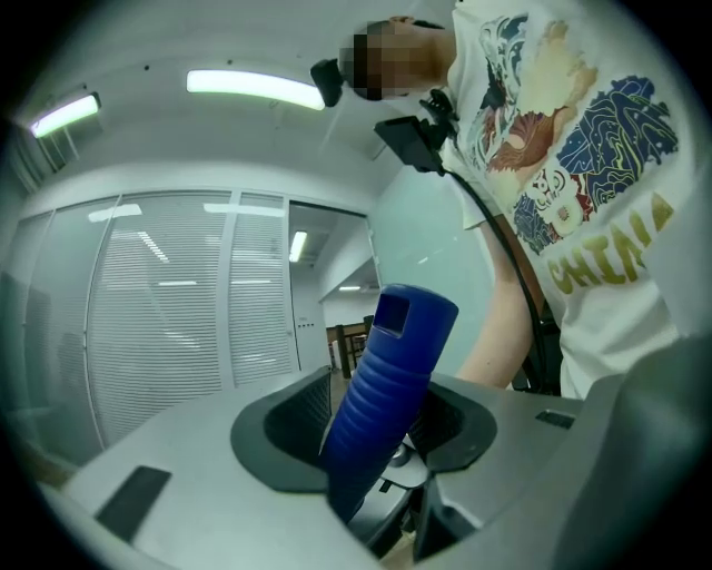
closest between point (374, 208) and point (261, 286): Point (261, 286)
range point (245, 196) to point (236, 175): 0.3 meters
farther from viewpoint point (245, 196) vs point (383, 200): Point (383, 200)
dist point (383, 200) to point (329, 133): 1.0 meters
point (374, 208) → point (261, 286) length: 1.4 meters
